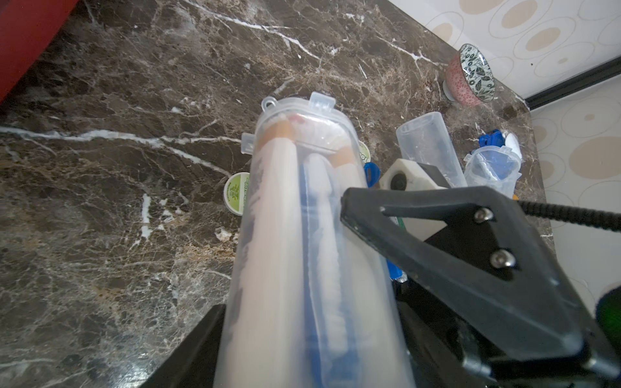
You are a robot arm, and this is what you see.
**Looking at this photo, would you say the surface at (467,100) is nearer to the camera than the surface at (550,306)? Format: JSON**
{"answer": false}

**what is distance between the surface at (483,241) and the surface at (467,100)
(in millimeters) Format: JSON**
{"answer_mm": 455}

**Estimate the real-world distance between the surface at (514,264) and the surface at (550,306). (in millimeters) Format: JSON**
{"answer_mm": 16}

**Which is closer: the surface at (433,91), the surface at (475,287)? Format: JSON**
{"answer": "surface at (475,287)"}

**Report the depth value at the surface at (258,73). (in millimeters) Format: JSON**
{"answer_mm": 284}

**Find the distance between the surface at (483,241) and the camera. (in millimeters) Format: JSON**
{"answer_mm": 94}

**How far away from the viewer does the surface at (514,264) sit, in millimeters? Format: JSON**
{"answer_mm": 82}

